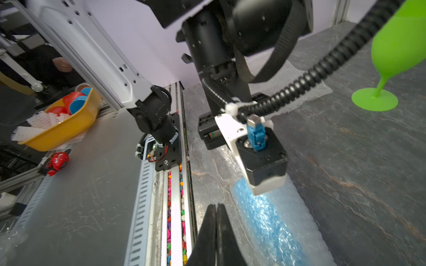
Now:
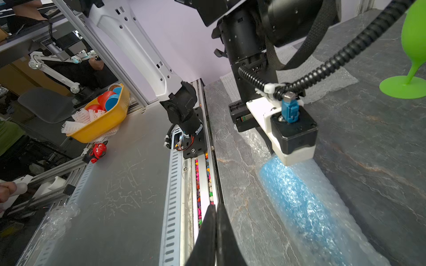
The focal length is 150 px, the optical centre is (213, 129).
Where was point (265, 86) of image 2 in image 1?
[226, 106]
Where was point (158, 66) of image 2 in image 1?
[121, 69]
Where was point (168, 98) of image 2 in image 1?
[135, 106]
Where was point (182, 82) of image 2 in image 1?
[152, 87]
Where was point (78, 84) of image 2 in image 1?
[40, 82]
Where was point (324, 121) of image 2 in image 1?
[300, 131]
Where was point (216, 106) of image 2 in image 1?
[194, 112]
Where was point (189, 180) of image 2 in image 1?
[160, 197]
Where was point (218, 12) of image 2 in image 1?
[175, 13]
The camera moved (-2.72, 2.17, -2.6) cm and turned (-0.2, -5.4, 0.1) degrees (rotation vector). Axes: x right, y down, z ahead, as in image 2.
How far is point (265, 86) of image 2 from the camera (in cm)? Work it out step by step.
Match in image 1: (226, 106)
Lens distortion: small
With the camera's turn undone = (226, 106) rotated by (0.2, 5.4, -0.1) degrees = (240, 105)
Parallax in x = 240 - 265 = -25 px
Pixels from centre = 240 - 213 = 27 px
Depth = (focal length · move right - pixels from centre · move ahead) / parallax = (150 · (-2.72) - 27 · (-2.6)) / (-25) = (-408 - (-70.2)) / (-25) = -337.8 / (-25) = 13.5 cm
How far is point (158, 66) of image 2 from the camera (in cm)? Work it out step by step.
Match in image 1: (121, 69)
Lens distortion: small
With the camera's turn undone = (121, 69) rotated by (0.2, 5.4, -0.1) degrees = (139, 72)
Parallax in x = 139 - 158 = -19 px
Pixels from centre = 139 - 213 = -74 px
Depth = (focal length · move right - pixels from centre · move ahead) / parallax = (150 · (-2.72) - (-74) · (-2.6)) / (-19) = (-408 - 192.4) / (-19) = -600.4 / (-19) = 31.6 cm
